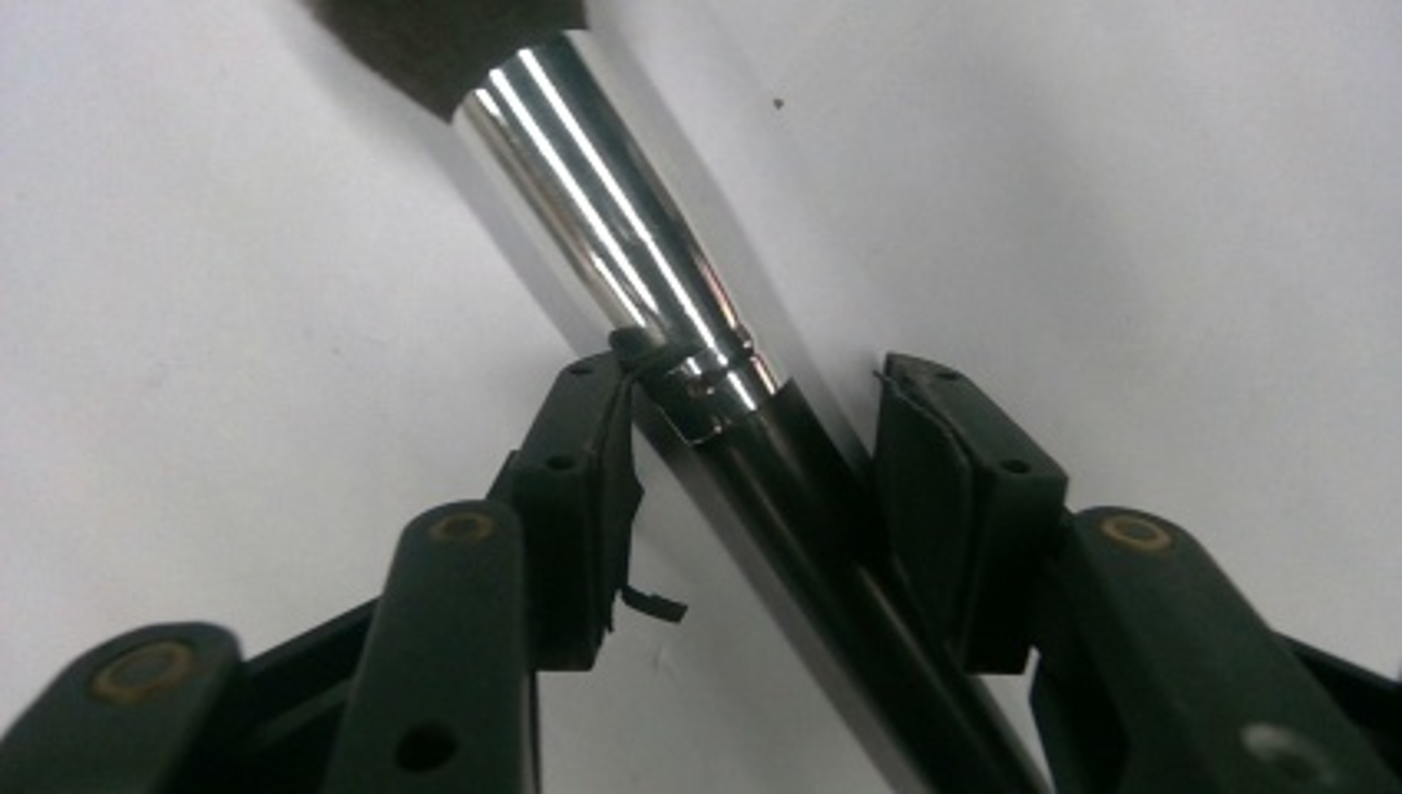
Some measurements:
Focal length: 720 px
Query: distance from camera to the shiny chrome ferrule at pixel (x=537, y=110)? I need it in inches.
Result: Maybe 3.3 in.
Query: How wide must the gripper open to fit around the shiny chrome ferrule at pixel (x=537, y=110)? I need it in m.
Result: Close to 0.015 m.
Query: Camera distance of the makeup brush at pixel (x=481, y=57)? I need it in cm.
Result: Close to 8.4 cm.
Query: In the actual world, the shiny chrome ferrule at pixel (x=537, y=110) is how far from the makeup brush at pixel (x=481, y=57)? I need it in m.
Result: ~0.010 m
